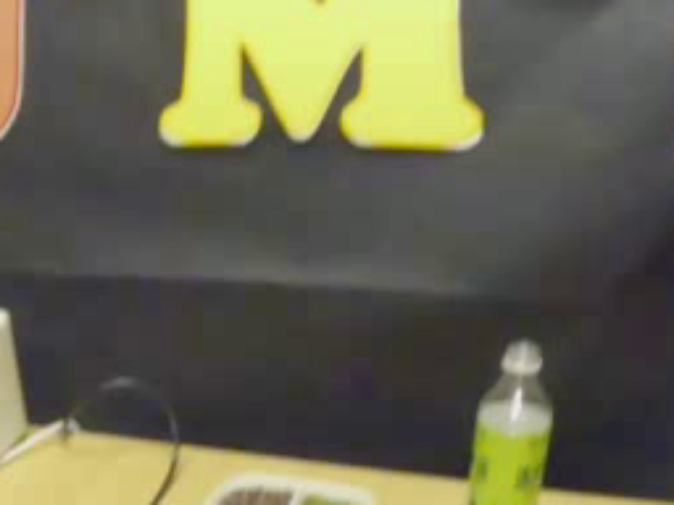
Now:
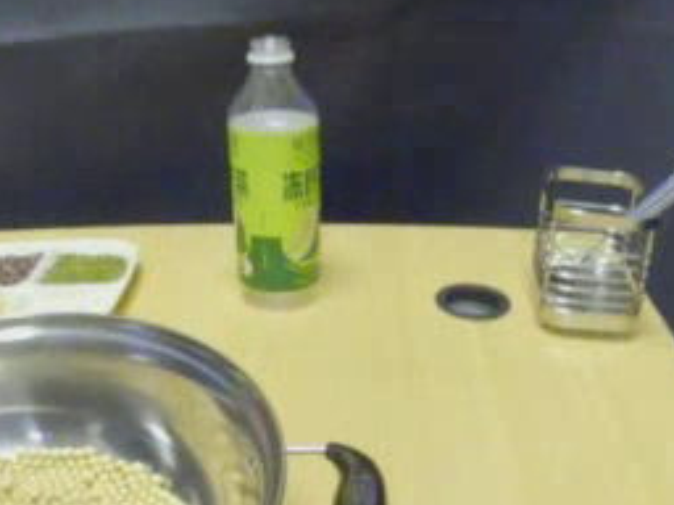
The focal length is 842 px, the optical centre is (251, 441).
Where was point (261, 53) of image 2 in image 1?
[515, 360]
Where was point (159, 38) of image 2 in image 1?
[406, 299]
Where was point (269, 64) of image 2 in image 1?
[520, 371]
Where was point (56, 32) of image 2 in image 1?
[316, 276]
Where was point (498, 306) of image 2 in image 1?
out of view
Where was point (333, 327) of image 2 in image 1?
out of view
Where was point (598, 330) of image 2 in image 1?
out of view
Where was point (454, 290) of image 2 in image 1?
out of view
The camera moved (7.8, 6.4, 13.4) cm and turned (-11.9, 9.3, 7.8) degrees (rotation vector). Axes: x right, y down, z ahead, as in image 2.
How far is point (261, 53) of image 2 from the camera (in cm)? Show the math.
Match in image 1: (515, 360)
Lens distortion: too large to triangulate
Depth ≈ 50.4 cm
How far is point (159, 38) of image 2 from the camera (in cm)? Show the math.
Match in image 1: (406, 299)
Lens distortion: too large to triangulate
Depth ≈ 73.0 cm
